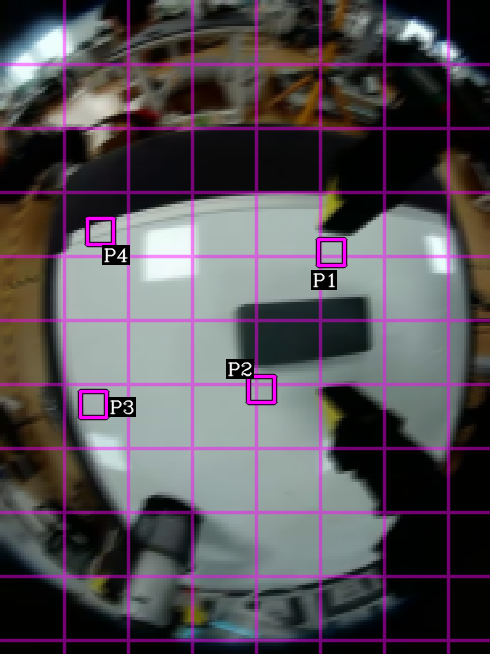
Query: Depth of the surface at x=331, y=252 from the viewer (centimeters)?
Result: Looks like 19.8 cm.
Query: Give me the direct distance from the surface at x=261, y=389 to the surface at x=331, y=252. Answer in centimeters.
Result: Roughly 15.1 cm.
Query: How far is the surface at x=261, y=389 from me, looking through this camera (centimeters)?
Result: About 19.5 cm.
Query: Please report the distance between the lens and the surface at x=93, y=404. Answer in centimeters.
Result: Estimated at 19.4 cm.
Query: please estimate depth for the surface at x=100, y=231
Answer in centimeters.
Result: The depth is 19.8 cm.
